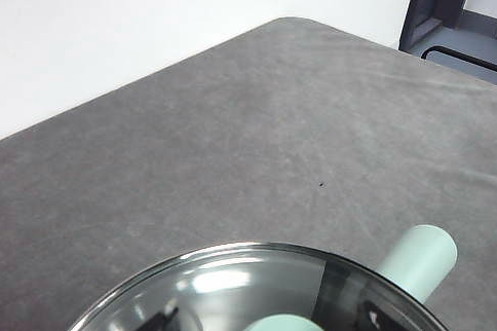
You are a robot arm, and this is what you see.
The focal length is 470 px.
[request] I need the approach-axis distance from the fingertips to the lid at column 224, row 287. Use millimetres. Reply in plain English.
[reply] Projected onto the approach axis, the distance from the fingertips to the lid at column 224, row 287 comes to 82 millimetres.
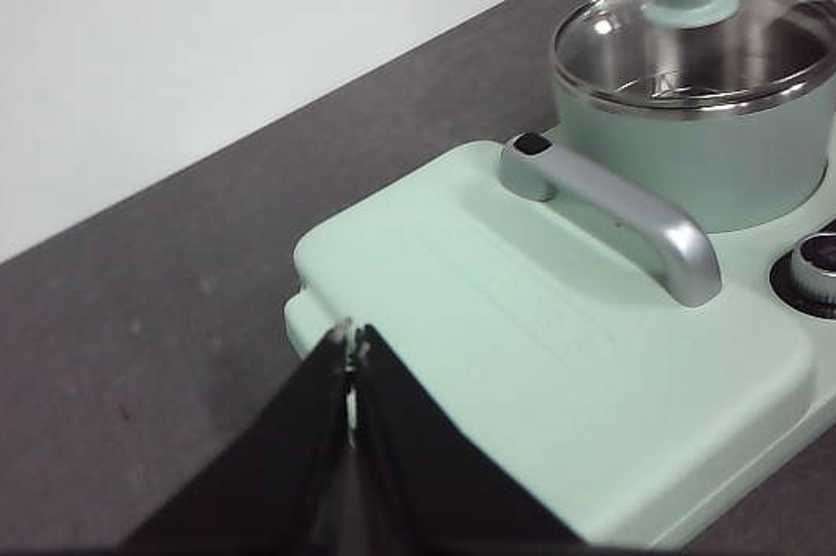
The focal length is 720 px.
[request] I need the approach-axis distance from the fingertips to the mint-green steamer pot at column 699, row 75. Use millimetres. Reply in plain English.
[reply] Projected onto the approach axis, the distance from the fingertips to the mint-green steamer pot at column 699, row 75 comes to 348 millimetres.
